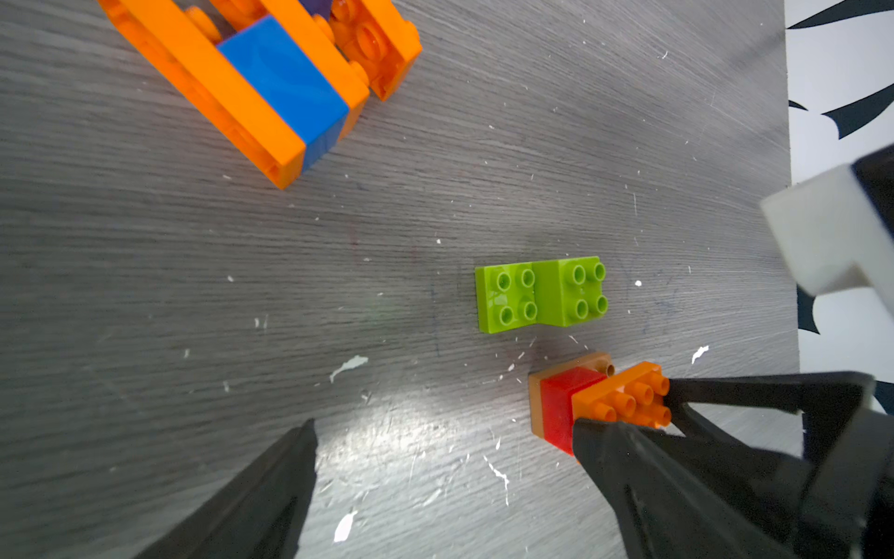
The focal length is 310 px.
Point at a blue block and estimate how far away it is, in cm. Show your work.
Location: (285, 81)
Endpoints: (268, 103), (318, 69)
Size in the image = √((318 − 268)² + (103 − 69)²) = 60 px
Actual size ≈ 1.9 cm
Distance from the camera = focal length × actual size ÷ size in the image = 310 × 1.9 ÷ 60 = 9.8 cm
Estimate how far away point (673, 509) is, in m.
0.068
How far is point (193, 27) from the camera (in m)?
0.084
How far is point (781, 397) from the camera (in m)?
0.132
